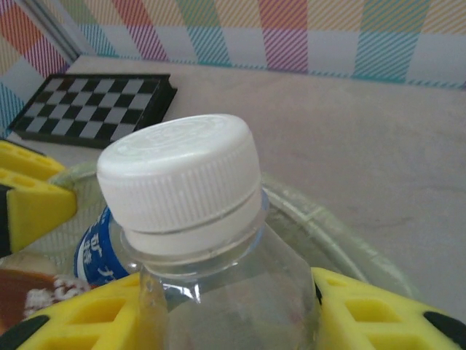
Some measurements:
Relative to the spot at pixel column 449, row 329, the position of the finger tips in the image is higher.
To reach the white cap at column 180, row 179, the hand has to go left.
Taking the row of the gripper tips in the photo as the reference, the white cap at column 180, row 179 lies above it.
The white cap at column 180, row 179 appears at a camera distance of 2.1 in.
